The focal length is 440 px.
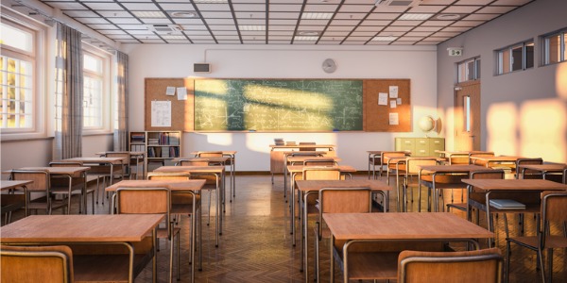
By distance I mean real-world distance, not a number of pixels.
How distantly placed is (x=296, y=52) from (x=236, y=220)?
6.34 m

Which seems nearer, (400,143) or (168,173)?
(168,173)

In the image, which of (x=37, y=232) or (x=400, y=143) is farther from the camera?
(x=400, y=143)

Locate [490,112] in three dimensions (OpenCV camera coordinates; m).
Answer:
(4.06, -0.56, 8.59)

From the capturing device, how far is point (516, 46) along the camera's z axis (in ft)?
25.8

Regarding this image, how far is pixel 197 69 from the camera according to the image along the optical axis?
35.3 ft

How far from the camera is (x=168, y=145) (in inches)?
419

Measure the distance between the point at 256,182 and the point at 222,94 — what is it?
2659 mm

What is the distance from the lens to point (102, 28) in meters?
9.14

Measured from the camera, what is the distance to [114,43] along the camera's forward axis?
10.4 metres

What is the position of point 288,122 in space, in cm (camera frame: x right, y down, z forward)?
(13, -49, 1111)

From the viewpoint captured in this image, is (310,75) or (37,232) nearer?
(37,232)

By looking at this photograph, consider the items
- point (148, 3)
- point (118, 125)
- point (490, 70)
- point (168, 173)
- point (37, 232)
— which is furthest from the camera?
point (118, 125)

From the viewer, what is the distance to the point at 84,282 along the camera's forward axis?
214cm

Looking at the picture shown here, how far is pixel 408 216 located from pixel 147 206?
1.85 meters

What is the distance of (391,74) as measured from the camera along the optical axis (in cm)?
1120

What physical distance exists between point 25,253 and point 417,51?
10.9m

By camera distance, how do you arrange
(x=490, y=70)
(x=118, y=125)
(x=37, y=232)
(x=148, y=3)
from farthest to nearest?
(x=118, y=125) > (x=490, y=70) > (x=148, y=3) > (x=37, y=232)

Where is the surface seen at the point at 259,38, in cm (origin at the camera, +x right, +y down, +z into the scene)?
(-56, -242, 1024)

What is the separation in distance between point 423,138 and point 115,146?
7441 millimetres

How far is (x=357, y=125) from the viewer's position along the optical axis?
1124 cm

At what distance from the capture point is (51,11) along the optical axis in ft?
24.3

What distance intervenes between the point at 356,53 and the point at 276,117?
261 centimetres
